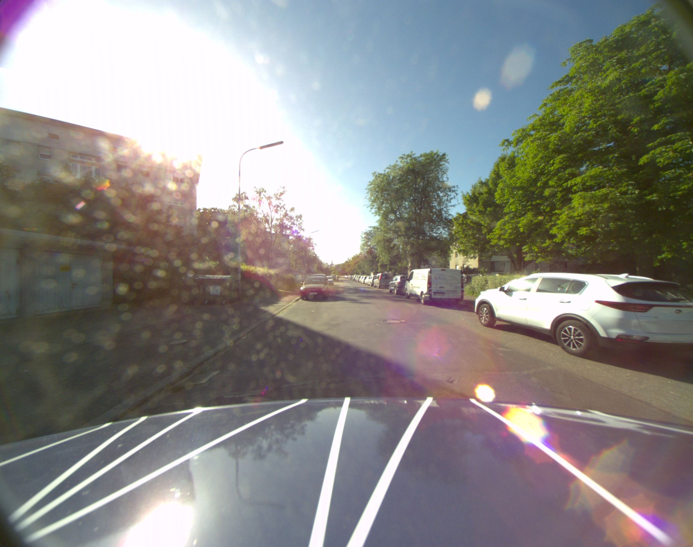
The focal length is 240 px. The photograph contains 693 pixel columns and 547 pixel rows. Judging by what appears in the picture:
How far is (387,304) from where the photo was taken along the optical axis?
45.4 feet

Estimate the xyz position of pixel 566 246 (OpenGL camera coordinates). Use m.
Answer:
(8.24, 1.13, -9.15)

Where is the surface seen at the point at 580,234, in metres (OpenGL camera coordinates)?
(7.48, 1.33, -7.83)

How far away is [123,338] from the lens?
20.6ft

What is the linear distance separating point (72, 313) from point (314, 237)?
34.8 metres

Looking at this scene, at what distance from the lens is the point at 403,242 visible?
3423 cm

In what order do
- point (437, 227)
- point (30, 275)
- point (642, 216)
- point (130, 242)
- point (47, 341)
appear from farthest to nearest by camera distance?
point (437, 227) → point (130, 242) → point (30, 275) → point (642, 216) → point (47, 341)

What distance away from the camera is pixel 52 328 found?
732cm

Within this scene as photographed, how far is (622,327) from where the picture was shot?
407 centimetres

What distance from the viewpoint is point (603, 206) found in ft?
24.0

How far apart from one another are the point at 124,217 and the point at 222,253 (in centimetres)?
4122

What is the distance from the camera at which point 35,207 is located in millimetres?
11406

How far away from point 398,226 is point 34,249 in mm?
41614

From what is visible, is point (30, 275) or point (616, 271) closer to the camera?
point (30, 275)

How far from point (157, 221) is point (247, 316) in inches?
309

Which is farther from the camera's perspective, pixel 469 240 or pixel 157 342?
pixel 469 240

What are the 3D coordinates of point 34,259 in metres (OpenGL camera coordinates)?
(-10.95, 0.58, -8.51)

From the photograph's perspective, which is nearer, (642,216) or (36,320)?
(642,216)

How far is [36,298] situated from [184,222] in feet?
77.7

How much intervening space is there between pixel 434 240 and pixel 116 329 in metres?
33.4

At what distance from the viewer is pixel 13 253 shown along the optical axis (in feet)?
26.1

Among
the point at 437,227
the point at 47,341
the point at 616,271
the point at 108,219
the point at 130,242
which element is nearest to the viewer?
the point at 47,341

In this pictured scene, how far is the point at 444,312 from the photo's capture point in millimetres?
11188
